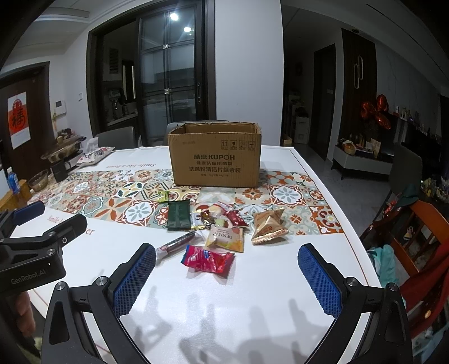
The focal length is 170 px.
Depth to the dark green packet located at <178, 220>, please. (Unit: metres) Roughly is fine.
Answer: Around 0.34 metres.
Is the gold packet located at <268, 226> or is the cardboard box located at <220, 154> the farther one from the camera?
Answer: Probably the cardboard box.
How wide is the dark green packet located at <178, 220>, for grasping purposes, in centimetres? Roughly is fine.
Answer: Just about 5 centimetres.
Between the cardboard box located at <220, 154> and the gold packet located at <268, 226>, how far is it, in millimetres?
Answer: Just about 213 millimetres.
